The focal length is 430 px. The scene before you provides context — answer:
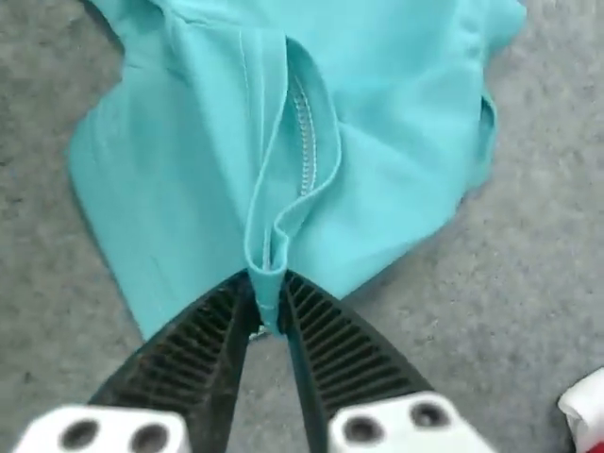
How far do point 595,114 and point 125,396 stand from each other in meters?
0.259

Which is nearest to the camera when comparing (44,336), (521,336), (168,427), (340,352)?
(168,427)

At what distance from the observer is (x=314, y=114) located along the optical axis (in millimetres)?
164

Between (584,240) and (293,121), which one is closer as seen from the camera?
(293,121)

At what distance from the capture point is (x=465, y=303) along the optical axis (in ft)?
0.659

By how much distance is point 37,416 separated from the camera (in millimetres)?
156

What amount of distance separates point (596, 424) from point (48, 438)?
0.222m

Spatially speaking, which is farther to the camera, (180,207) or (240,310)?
(180,207)

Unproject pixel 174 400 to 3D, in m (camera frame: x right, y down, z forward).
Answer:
(-0.024, 0.035, 0.083)

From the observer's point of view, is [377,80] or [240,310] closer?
[240,310]

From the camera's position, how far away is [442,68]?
17.5 cm

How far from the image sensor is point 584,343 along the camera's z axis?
0.216 meters

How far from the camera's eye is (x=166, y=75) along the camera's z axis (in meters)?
0.167

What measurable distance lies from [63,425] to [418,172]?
14.1 centimetres

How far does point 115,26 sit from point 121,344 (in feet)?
0.411

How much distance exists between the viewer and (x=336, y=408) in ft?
0.271

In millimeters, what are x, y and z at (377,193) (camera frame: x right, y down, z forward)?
(31, -11, 166)

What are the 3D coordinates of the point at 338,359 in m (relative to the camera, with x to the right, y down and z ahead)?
(0.009, 0.030, 0.094)

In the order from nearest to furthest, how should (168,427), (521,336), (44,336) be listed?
(168,427) < (44,336) < (521,336)

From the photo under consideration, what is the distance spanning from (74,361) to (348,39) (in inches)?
6.60

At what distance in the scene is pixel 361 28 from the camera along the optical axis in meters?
0.182

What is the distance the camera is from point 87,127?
166 millimetres

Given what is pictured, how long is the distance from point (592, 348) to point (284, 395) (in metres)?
0.160
